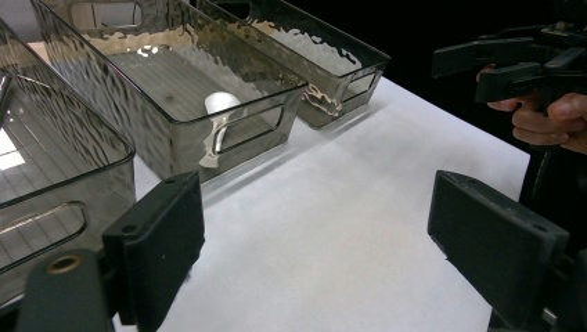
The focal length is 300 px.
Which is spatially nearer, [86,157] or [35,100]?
[86,157]

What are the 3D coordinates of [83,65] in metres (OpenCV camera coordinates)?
(-0.192, -0.092, 0.274)

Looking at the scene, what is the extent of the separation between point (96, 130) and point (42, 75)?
0.080 metres

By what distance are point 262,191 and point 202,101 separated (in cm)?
15.1

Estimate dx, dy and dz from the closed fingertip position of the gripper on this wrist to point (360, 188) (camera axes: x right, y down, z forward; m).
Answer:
(0.063, 0.018, 0.208)

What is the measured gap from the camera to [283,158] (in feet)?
1.064

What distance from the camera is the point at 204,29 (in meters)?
0.372

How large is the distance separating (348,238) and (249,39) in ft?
0.910

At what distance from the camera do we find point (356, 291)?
231 millimetres

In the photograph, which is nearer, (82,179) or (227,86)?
(82,179)

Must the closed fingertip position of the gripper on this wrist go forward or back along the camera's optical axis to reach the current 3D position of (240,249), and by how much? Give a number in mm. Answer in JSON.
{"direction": "forward", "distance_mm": 119}

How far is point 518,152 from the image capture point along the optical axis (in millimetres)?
494

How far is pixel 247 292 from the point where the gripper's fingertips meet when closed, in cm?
13.3

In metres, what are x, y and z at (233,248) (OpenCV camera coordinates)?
(-0.045, 0.064, 0.230)

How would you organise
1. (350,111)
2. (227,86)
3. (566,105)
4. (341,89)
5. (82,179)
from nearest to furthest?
1. (82,179)
2. (566,105)
3. (341,89)
4. (227,86)
5. (350,111)

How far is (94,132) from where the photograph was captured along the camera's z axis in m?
0.201

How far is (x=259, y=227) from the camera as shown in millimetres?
251

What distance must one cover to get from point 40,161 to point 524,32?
1.431ft

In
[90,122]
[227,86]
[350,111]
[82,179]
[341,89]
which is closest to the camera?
[82,179]

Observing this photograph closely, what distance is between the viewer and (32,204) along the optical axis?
141 mm

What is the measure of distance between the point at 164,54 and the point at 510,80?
40.7cm

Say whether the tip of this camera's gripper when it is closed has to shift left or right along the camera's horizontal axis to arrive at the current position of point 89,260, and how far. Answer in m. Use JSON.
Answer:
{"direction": "left", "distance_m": 0.052}

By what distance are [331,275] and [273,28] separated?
18.07 inches

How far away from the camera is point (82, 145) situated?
0.233 meters

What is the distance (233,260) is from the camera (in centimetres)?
22.3

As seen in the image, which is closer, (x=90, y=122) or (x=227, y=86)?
(x=90, y=122)

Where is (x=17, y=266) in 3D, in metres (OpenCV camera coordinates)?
(-0.145, 0.053, 0.157)
